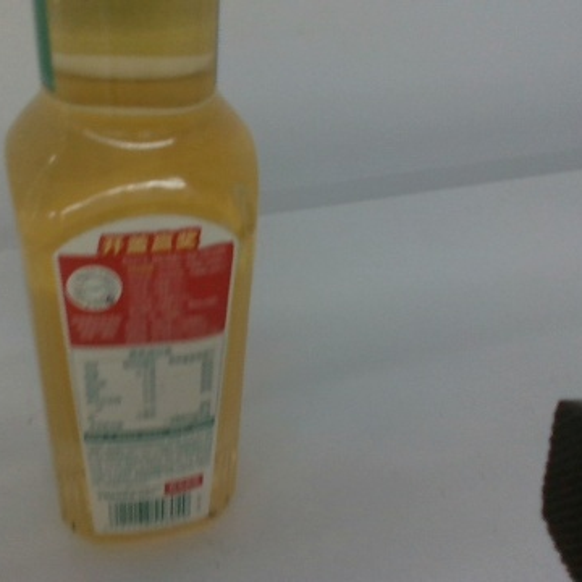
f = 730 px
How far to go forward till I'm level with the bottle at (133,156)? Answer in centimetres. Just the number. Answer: 6.4
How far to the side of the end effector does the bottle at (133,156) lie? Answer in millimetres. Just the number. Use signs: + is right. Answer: -25
